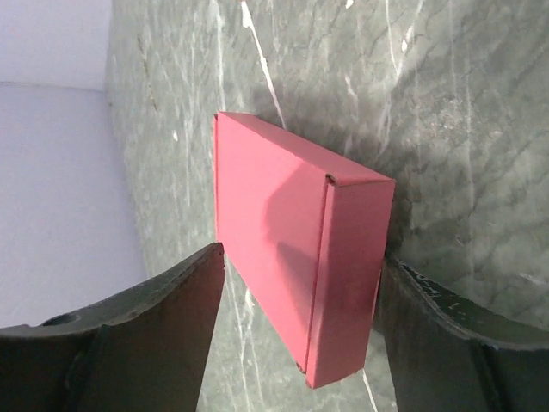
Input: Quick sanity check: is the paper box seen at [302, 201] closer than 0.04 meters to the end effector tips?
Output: yes
